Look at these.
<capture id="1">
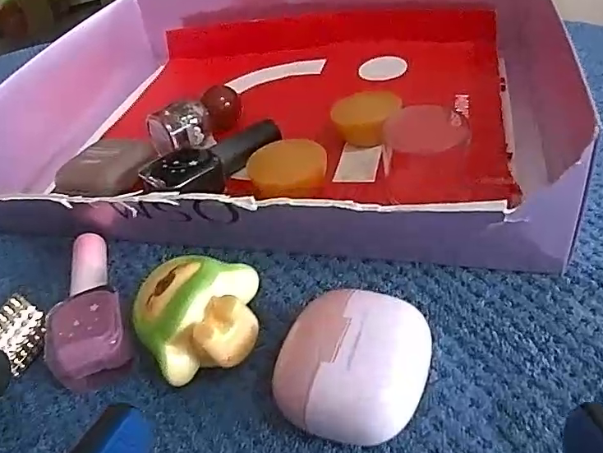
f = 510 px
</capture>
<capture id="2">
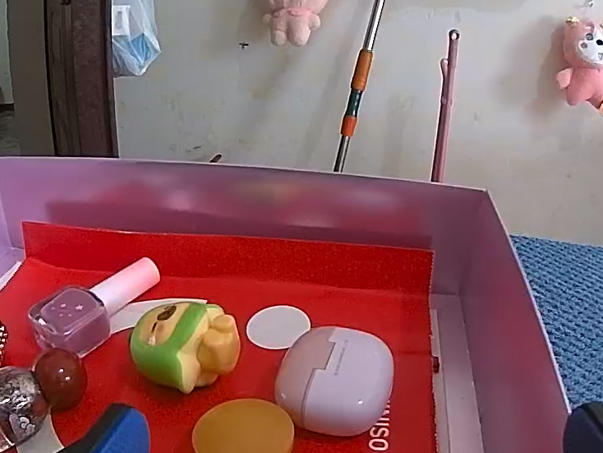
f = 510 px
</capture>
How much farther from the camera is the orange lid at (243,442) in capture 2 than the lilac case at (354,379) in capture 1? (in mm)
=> 26
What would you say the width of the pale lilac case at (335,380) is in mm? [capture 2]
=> 45
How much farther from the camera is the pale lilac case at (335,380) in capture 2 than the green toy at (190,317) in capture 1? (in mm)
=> 36
